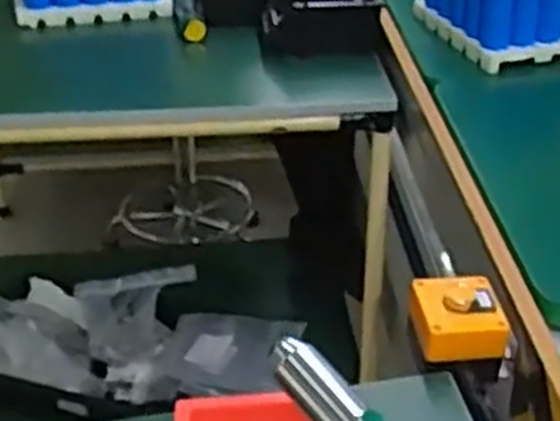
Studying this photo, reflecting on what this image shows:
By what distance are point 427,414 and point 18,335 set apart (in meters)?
1.09

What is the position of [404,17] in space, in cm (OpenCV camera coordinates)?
(20.3, -31.5, 152.2)

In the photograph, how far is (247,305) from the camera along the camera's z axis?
7.170 ft

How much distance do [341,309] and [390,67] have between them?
779 mm

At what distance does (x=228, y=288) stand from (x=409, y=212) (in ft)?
2.83

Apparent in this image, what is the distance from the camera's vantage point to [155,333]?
185.4 cm

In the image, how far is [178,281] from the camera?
68.48 inches

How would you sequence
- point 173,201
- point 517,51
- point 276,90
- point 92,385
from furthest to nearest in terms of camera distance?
point 173,201 → point 92,385 → point 276,90 → point 517,51

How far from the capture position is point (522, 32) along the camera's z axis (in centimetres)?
133.4

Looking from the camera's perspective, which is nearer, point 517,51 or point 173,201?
point 517,51

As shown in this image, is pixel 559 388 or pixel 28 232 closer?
pixel 559 388

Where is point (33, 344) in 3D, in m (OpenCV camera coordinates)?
(-0.429, 0.236, 1.733)

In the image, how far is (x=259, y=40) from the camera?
1.54m

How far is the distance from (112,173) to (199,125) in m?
1.41

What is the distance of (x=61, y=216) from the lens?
9.070ft

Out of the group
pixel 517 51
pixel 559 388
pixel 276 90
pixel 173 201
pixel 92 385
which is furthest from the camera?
pixel 173 201

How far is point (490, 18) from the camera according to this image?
1354mm

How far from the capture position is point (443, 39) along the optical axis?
1465 mm

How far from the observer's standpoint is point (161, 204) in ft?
8.37

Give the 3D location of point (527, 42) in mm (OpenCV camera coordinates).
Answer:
(362, -247, 1348)

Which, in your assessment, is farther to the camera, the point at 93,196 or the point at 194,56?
the point at 93,196

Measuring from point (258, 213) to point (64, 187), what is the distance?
21.55 inches

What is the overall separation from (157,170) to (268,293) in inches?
21.67
